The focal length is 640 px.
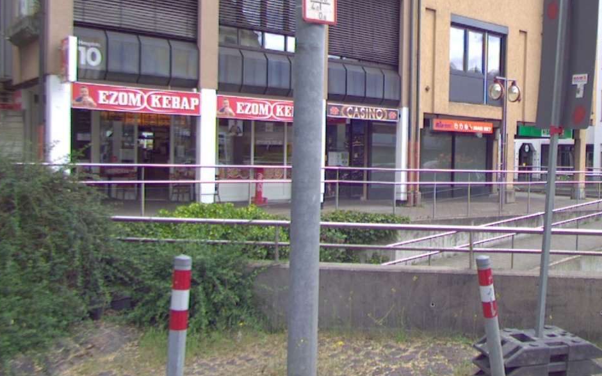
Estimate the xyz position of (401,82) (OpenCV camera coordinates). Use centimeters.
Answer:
(312, -313, 1934)

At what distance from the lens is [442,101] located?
20.3 meters

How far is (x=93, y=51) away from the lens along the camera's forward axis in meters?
14.6

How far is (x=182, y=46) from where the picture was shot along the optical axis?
1561 centimetres

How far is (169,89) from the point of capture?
15.5 meters

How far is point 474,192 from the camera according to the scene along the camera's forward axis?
25.1 meters

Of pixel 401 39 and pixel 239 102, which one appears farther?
pixel 401 39

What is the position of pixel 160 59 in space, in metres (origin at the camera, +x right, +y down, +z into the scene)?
(-3.20, -2.89, 15.39)

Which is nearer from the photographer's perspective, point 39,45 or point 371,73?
point 39,45

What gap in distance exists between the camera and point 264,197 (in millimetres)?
19329

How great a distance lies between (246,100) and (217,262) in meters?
11.4

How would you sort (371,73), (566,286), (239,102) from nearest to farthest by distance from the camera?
(566,286) → (239,102) → (371,73)

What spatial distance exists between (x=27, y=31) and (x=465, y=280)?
10.8 metres

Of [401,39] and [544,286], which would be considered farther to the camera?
[401,39]

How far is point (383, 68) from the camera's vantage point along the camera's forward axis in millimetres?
18966

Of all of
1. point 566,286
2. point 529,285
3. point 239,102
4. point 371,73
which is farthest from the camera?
point 371,73

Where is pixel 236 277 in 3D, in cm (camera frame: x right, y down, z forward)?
(-129, 179, 1361)

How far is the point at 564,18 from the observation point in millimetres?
3935

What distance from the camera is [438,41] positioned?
792 inches

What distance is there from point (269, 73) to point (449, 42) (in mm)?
6842

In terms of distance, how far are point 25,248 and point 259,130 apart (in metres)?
19.1

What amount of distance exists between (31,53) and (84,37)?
5.77 feet

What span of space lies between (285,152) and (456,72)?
6504 mm
